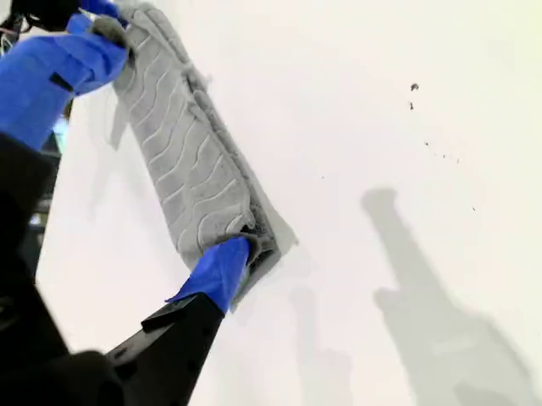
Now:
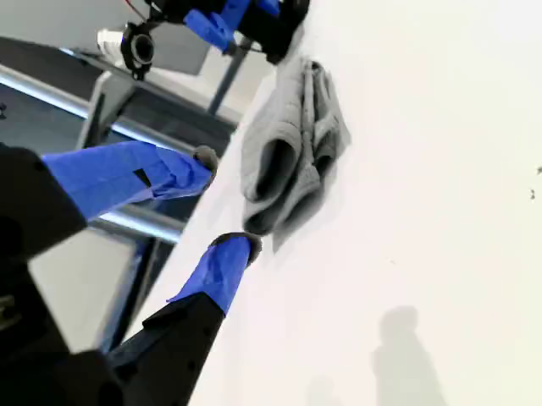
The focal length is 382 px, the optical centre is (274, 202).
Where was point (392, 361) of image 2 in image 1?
[357, 251]
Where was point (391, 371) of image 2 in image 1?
[359, 258]
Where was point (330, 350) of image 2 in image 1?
[303, 259]
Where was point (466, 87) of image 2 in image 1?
[364, 28]
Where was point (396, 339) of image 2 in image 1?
[356, 235]
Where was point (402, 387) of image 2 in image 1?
[370, 265]
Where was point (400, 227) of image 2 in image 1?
[337, 152]
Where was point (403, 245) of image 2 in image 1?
[343, 166]
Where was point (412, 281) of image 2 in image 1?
[357, 191]
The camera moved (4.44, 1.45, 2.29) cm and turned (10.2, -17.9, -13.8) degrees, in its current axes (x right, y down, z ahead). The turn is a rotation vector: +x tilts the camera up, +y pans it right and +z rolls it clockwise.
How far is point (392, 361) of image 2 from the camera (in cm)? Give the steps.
In image 1: (357, 251)
Lens distortion: small
With the camera's turn undone = (357, 251) rotated by (-10.2, 17.9, 13.8) degrees = (476, 372)
Shift in x = 476 − 392 = 84 px
Pixels from centre = 476 − 274 = 202 px
Depth = (focal length × move right − pixels from centre × move ahead) ÷ shift = (382 × 4.44 − 202 × 2.29) ÷ 84 = (1696.08 − 462.58) ÷ 84 = 1233.5 ÷ 84 = 14.7 cm
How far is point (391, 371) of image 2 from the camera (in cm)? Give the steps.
In image 1: (359, 258)
Lens distortion: small
With the camera's turn undone = (359, 258) rotated by (-10.2, 17.9, 13.8) degrees = (477, 381)
Shift in x = 477 − 391 = 86 px
Pixels from centre = 477 − 274 = 203 px
Depth = (focal length × move right − pixels from centre × move ahead) ÷ shift = (382 × 4.44 − 203 × 2.29) ÷ 86 = (1696.08 − 464.87) ÷ 86 = 1231.21 ÷ 86 = 14.3 cm
